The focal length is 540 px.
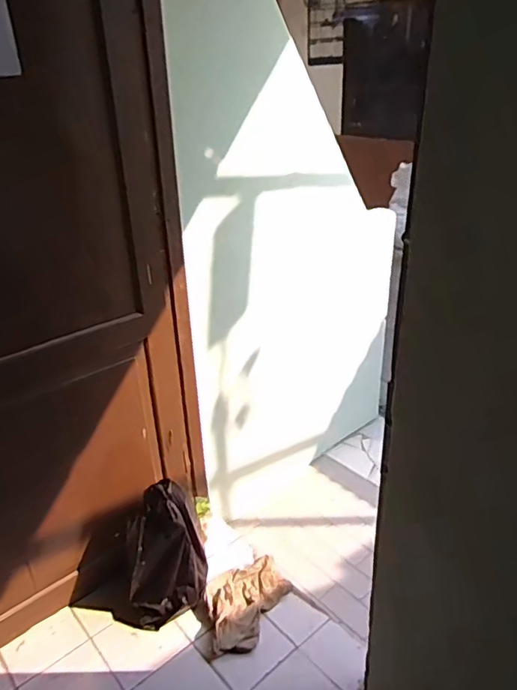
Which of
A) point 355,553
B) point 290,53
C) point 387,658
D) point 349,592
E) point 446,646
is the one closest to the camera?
point 446,646

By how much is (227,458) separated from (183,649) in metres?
0.726

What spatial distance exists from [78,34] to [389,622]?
1.446m

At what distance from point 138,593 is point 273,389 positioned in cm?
91.0

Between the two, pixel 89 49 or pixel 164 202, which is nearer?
pixel 89 49

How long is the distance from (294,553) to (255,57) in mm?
1690

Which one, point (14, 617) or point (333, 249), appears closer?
point (14, 617)

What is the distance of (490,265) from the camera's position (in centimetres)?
78.6

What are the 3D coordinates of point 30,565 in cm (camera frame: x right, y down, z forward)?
(-62.9, 60.8, 147.8)

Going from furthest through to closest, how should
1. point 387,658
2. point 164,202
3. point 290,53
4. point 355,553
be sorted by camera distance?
point 355,553 → point 290,53 → point 164,202 → point 387,658

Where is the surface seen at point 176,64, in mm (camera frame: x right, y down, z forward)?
(-209, -714, 1369)

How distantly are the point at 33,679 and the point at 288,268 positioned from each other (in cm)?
149.2

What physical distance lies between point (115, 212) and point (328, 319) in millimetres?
1122

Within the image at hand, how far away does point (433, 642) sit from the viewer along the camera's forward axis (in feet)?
3.488

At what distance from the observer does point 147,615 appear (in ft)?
5.103

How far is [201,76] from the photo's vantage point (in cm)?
144.1

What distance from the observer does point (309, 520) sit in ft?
7.210

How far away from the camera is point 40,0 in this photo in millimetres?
1094

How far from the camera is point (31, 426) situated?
1.442 meters

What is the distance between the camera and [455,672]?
1.056 metres

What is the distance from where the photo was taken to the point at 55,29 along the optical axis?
1134 mm

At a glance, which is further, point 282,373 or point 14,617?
point 282,373

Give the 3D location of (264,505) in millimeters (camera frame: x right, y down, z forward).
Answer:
(23, 657, 2191)
